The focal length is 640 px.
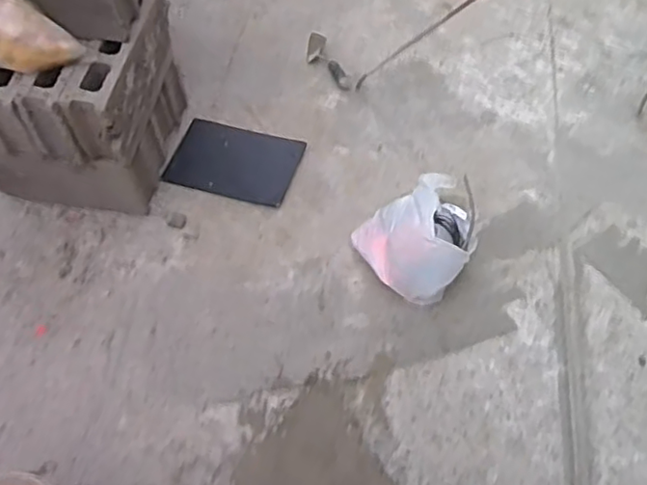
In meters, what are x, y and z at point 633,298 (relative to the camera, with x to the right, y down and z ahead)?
(0.783, 0.141, 1.548)

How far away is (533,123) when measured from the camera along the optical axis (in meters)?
1.867

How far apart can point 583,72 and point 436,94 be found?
19.90 inches

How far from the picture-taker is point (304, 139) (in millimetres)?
1853

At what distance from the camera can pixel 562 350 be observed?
4.876 ft

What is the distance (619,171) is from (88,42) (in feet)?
4.623

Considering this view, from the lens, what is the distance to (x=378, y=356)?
1495 mm

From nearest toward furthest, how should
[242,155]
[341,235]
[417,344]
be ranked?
[417,344] < [341,235] < [242,155]

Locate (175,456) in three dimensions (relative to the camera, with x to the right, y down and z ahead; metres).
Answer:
(-0.317, 0.464, 1.418)

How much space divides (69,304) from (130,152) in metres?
0.412

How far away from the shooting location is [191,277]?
165.3cm

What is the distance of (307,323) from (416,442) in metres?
0.380

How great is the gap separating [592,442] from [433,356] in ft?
1.300

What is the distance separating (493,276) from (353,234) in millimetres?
372

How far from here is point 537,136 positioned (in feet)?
6.041

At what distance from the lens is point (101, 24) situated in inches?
56.50

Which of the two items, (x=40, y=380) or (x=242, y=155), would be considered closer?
(x=40, y=380)

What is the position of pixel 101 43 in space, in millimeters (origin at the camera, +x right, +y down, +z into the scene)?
(-492, -446, 1475)

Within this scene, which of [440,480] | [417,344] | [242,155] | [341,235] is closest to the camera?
[440,480]

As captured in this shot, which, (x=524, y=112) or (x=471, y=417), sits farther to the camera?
(x=524, y=112)

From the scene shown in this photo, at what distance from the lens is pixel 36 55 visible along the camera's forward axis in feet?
4.635

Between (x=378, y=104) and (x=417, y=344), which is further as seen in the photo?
(x=378, y=104)

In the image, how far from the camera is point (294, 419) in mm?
1439
